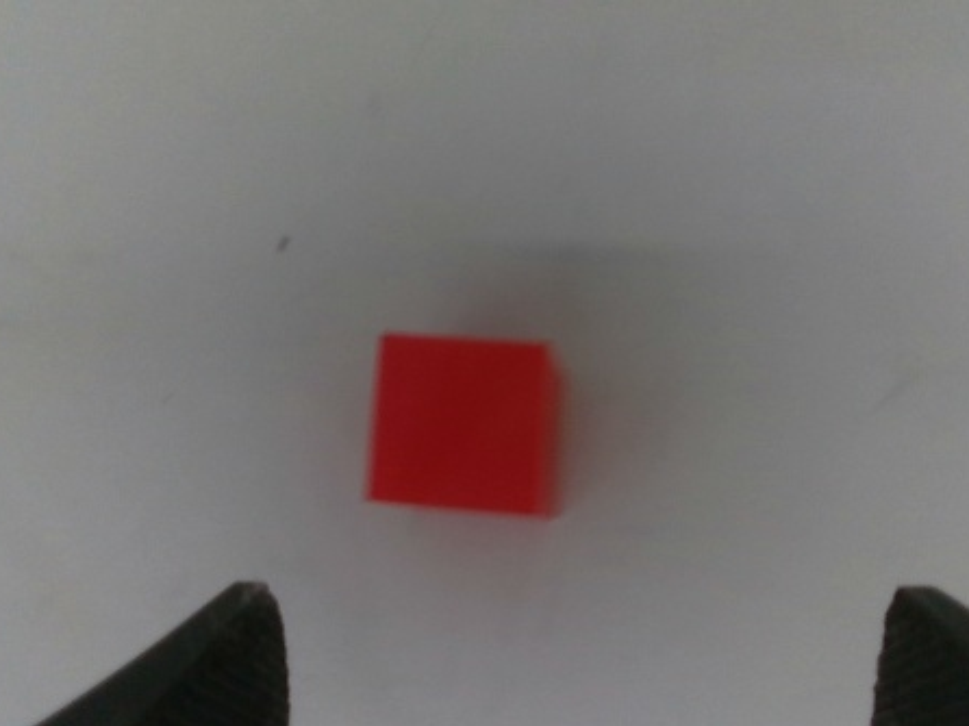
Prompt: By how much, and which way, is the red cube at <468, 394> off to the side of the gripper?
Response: left 23 millimetres

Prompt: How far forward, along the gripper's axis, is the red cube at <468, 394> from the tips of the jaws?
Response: approximately 137 millimetres

